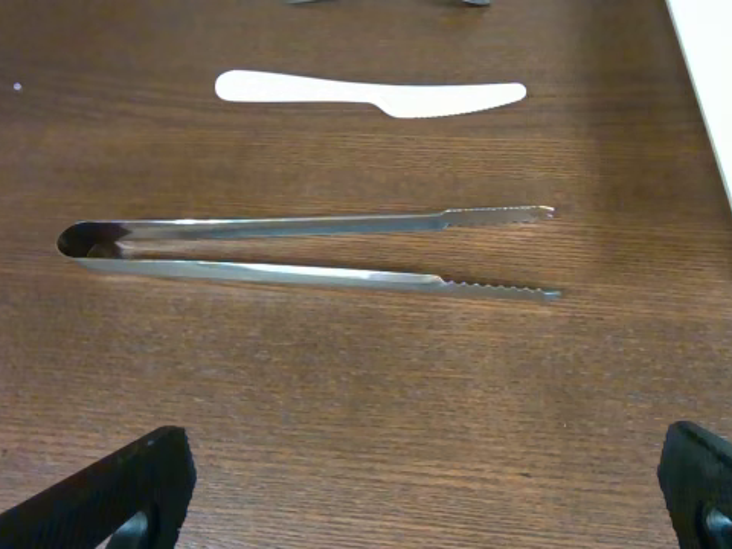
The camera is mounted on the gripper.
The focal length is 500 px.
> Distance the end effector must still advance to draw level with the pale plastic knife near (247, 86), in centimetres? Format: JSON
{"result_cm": 23.4}
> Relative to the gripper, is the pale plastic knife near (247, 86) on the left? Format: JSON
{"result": true}
